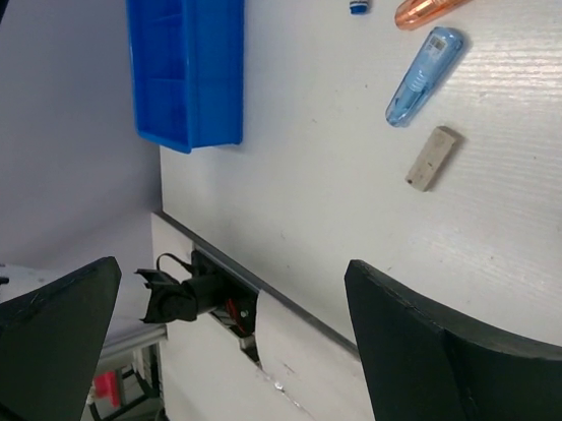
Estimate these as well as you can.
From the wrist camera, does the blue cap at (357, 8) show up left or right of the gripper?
right
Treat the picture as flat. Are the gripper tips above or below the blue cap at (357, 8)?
below
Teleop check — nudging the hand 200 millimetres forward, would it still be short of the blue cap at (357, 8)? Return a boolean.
true
